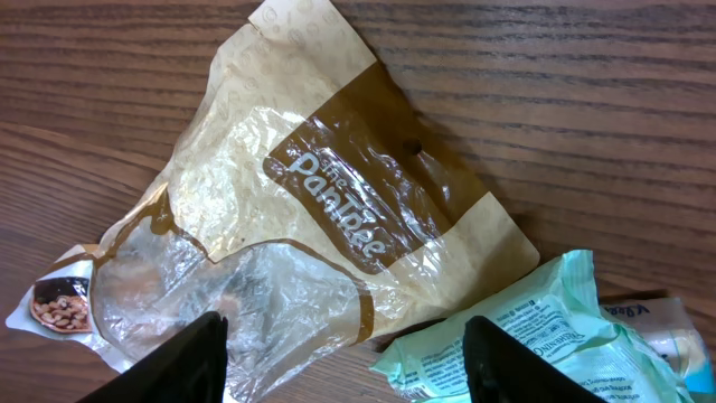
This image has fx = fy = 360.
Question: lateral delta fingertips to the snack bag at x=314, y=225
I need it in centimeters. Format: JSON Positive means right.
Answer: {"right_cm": -1.7}

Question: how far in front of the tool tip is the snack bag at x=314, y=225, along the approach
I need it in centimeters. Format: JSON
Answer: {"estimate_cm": 6.4}

